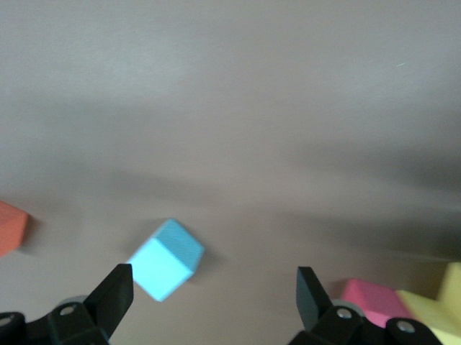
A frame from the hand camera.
### From the camera's view, compared with the red block seen at 13,218, is the pink block seen at 378,301 right or left?
Right.

### vertically in the picture, does the pink block seen at 378,301 go down or up to reach the red block seen at 13,218?
Up.

### Which way across the photo must the yellow block seen at 428,310 be dragged so that it reaches the light blue foam cube seen at 163,262? Answer right or left.
Left.

